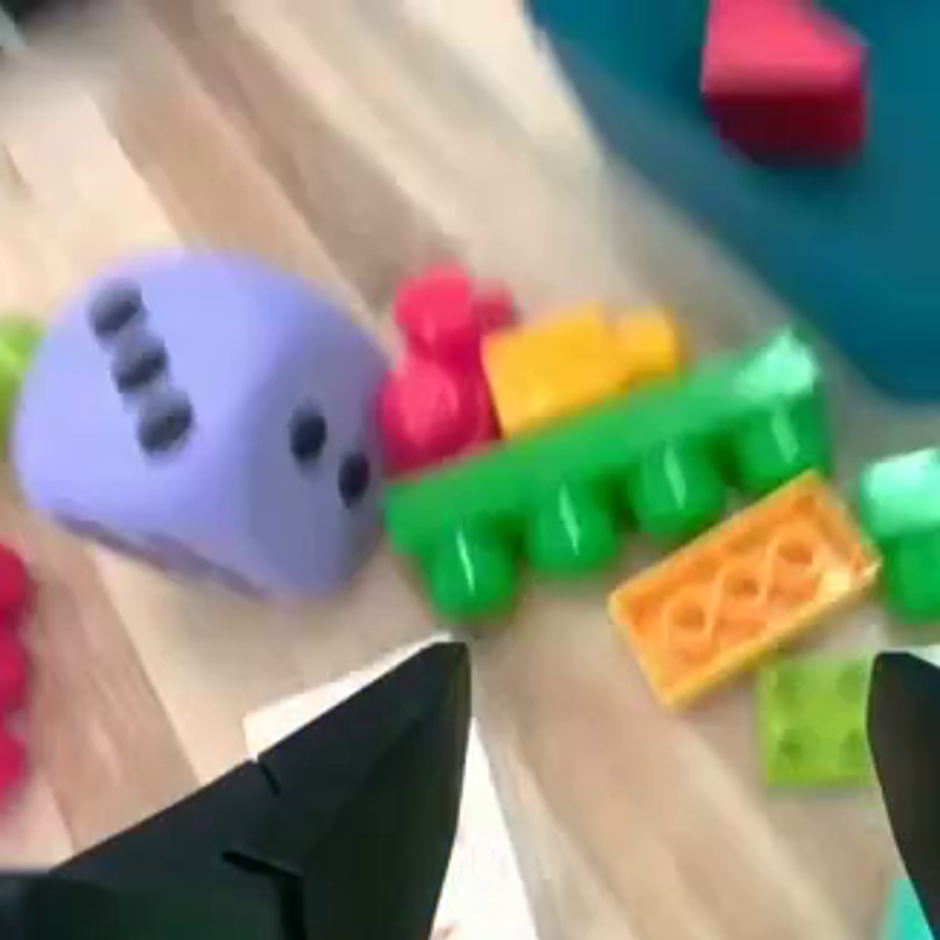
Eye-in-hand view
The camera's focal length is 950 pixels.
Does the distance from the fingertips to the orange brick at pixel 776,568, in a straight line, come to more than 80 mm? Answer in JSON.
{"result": true}
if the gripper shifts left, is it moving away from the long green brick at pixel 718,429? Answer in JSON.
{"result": true}
